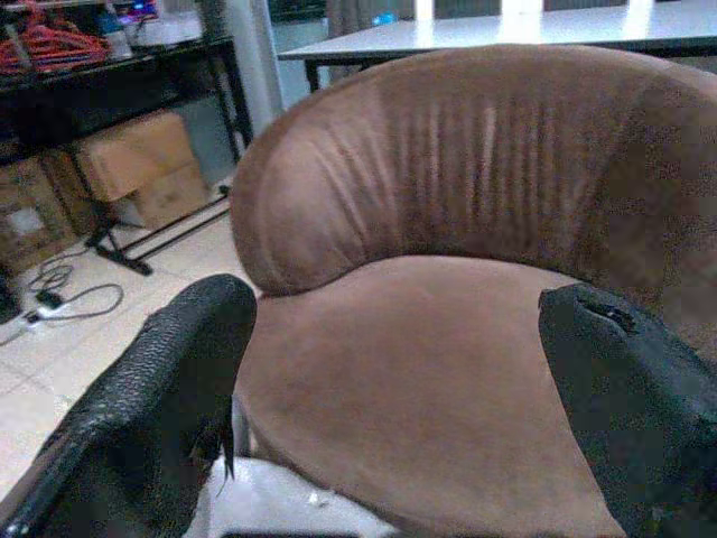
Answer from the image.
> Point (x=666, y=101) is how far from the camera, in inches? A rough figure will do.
26 inches
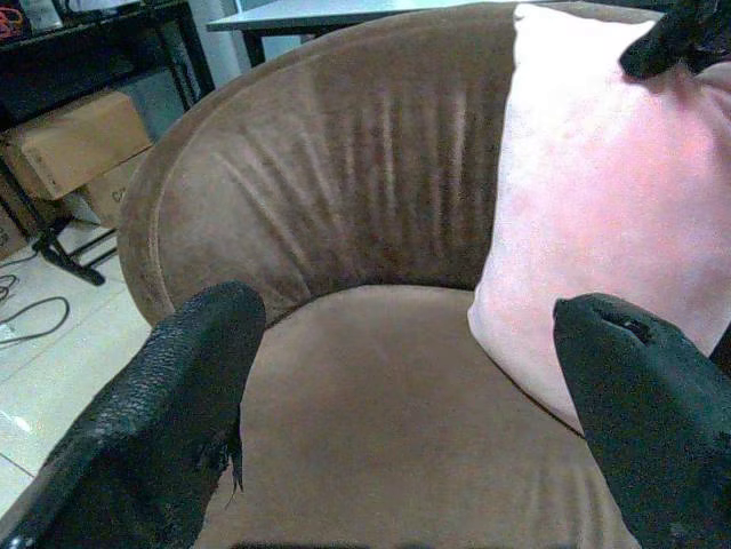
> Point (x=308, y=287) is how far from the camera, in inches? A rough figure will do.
29 inches
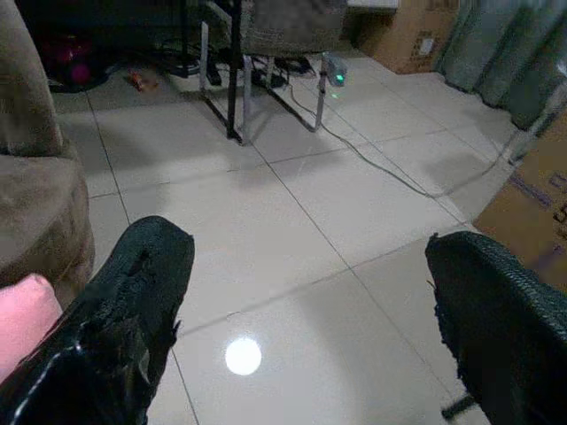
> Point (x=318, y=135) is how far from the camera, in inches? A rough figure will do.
61 inches
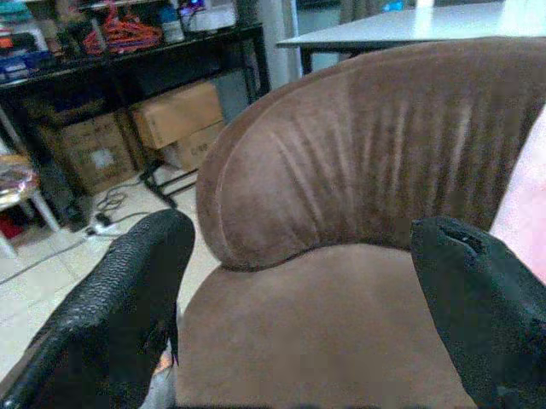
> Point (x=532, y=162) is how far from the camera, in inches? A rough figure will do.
17 inches
